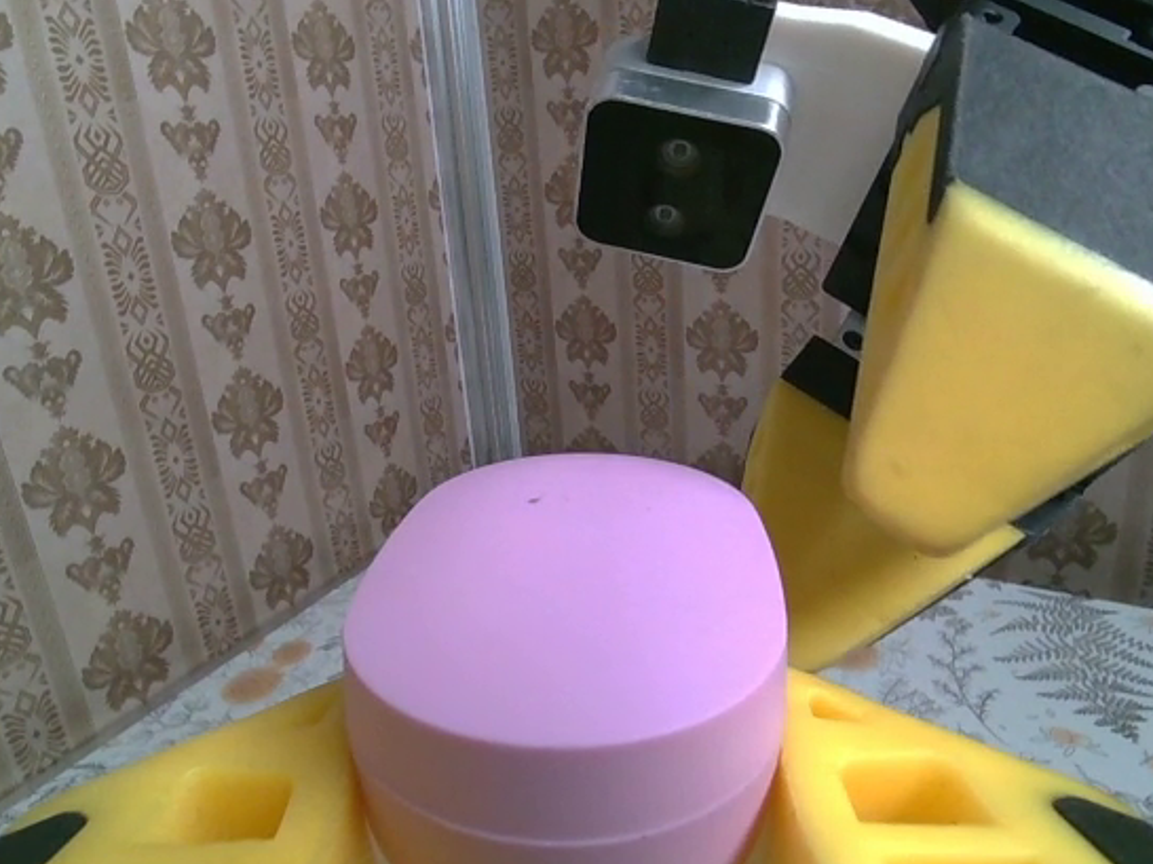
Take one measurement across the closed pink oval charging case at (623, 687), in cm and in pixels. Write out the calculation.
Actual size ≈ 3.7 cm
Endpoints: (345, 687), (786, 687)
Size in pixels = 786 − 345 = 441 px
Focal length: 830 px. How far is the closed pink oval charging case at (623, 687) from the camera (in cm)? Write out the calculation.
Distance = focal length × actual size ÷ size in pixels = 830 × 3.7 ÷ 441 = 7.0 cm
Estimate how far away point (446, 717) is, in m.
0.063
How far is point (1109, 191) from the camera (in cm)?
9.2
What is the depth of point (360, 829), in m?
0.072
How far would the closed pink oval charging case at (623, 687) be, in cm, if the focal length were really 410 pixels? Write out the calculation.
Distance = focal length × actual size ÷ size in pixels = 410 × 3.7 ÷ 441 = 3.4 cm
